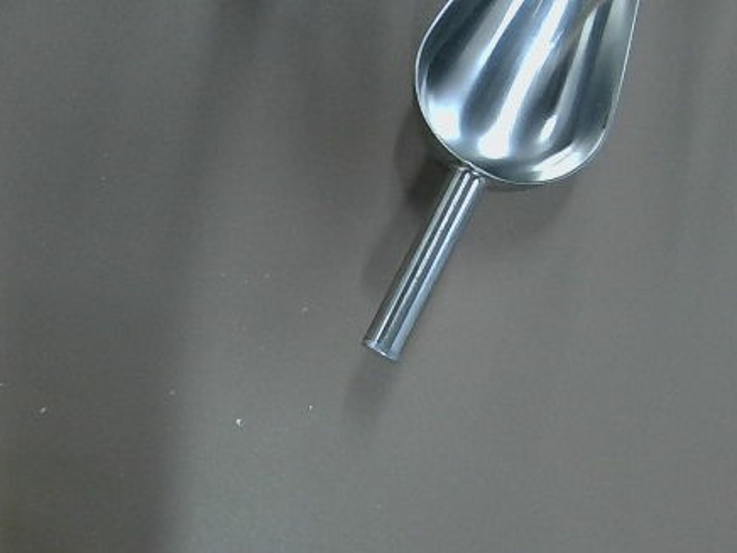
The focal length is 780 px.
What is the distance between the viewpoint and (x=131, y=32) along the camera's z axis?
15.32 inches

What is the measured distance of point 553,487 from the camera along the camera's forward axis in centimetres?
41.8

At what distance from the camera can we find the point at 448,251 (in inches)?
14.24

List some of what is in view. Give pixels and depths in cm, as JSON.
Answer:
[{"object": "metal scoop", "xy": [524, 53], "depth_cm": 39.4}]

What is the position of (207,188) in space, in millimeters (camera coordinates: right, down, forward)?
(-82, -45, 394)

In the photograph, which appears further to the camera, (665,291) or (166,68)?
(665,291)

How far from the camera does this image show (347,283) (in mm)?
403

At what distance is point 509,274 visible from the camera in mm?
414

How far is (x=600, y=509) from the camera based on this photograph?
0.421m

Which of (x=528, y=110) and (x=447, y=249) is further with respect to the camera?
(x=528, y=110)

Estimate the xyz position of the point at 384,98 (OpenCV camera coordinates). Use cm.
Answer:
(0.8, -9.2, 40.6)

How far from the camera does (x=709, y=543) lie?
0.429 meters

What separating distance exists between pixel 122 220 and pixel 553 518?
0.271 meters

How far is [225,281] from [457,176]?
0.128 meters

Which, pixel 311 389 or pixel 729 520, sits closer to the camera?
pixel 311 389

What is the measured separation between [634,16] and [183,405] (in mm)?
297

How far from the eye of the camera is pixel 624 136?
0.422 metres

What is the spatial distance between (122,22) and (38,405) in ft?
0.650
